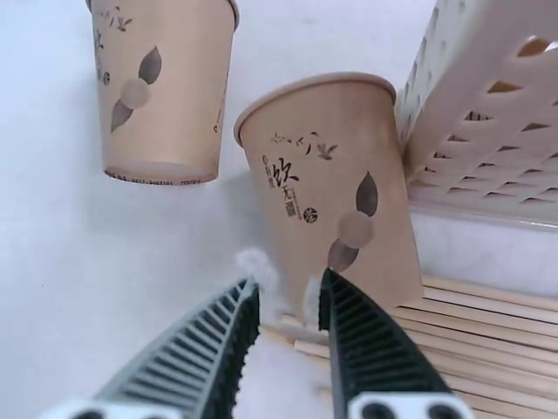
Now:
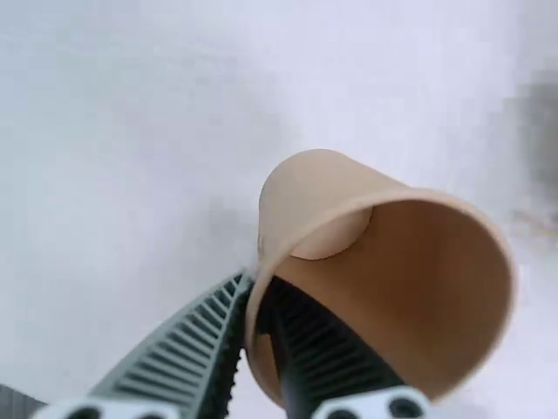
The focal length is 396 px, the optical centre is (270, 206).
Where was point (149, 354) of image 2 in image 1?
on the gripper
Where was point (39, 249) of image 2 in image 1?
out of view
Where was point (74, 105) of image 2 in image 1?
out of view
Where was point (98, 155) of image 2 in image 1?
out of view
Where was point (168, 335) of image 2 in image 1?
on the gripper
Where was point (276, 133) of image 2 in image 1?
out of view
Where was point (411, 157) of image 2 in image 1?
[132, 239]
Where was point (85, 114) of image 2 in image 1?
out of view
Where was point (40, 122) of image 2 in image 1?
out of view
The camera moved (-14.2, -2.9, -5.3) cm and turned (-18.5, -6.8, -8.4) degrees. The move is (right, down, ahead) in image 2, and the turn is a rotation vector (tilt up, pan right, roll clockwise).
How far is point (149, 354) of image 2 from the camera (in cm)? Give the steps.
Match in image 1: it moves with the camera, so can't triangulate
Depth: about 9.5 cm
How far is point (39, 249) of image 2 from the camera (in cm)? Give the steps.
Match in image 1: out of view, so can't triangulate
Depth: about 32.5 cm
